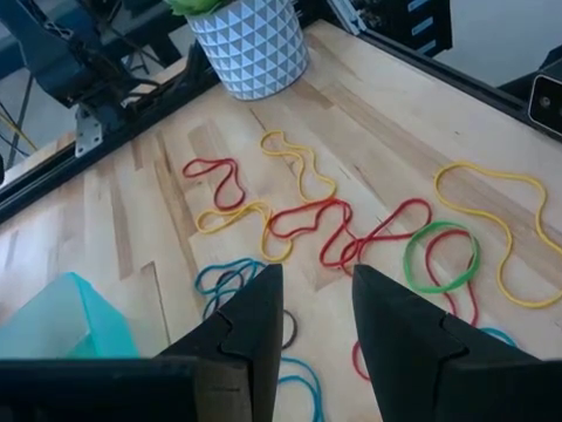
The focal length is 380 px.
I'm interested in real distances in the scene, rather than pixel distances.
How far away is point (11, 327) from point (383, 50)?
0.500 metres

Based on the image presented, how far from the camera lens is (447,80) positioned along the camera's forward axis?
1.305ft

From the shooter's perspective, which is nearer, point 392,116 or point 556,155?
point 556,155

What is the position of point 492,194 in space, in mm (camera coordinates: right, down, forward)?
(166, -13, 295)

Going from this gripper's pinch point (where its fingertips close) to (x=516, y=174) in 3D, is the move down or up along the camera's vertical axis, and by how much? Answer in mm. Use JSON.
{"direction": "up", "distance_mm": 49}

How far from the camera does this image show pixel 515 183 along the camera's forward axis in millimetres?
292

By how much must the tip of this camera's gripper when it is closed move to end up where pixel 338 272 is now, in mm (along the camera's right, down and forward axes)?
(36, 30, 197)

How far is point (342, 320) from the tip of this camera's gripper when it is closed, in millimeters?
185

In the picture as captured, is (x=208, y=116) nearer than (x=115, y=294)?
No

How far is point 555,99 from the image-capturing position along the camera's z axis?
27.7cm

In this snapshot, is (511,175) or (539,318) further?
(511,175)

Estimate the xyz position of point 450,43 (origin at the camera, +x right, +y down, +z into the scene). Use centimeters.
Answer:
(31.9, -31.5, 71.1)

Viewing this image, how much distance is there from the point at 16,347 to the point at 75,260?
0.135 m

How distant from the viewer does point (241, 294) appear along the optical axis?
0.084 m

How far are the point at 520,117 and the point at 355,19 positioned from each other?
0.301 m

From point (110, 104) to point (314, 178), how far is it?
0.388m

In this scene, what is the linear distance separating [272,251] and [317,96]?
0.225m

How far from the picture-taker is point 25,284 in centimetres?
47.6

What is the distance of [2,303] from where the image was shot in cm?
46.9

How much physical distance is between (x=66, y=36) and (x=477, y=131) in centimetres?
52.9

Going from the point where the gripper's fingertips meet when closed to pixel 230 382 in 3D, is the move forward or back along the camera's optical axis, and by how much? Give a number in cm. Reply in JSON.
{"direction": "back", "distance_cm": 6.5}

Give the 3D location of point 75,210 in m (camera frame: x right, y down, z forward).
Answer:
(-0.293, -0.001, 0.540)

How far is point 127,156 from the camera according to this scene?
575 mm

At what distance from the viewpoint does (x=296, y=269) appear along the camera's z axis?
0.325m

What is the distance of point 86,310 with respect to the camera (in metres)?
0.298

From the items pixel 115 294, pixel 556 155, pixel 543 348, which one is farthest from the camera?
pixel 115 294

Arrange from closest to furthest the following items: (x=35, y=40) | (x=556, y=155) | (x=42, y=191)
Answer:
(x=556, y=155) < (x=35, y=40) < (x=42, y=191)
